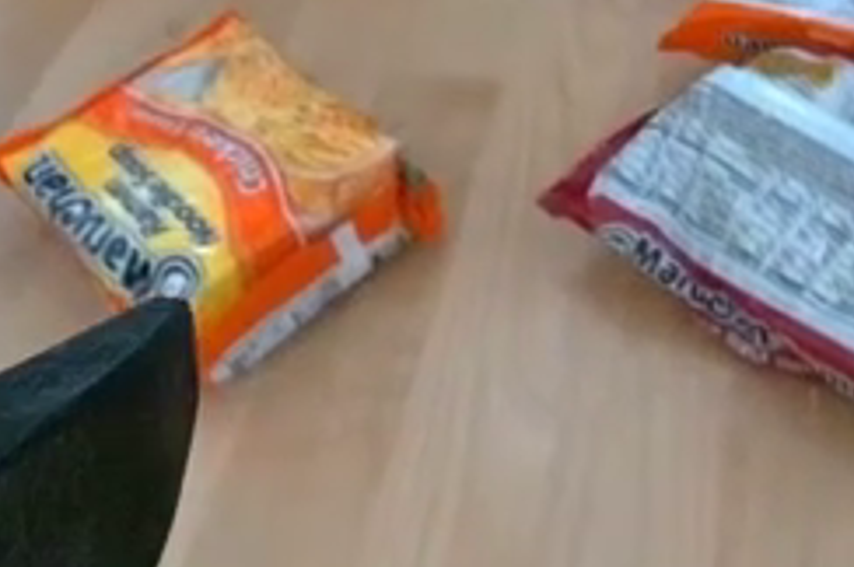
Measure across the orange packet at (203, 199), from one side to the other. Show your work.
Real span ~ 9.6 cm
Edges: (113, 290), (316, 87)
Span in pixels = sqrt((316 - 113)**2 + (290 - 87)**2) = 287 px
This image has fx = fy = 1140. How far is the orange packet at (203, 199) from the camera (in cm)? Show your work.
Distance from the camera = focal length * real span / span in pixels = 1140 * 9.6 / 287 = 38.1 cm
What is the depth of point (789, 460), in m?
0.311
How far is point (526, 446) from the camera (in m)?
0.320
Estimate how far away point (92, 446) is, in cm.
8.5
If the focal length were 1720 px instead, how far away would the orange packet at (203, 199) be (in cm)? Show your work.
Distance from the camera = focal length * real span / span in pixels = 1720 * 9.6 / 287 = 57.5 cm
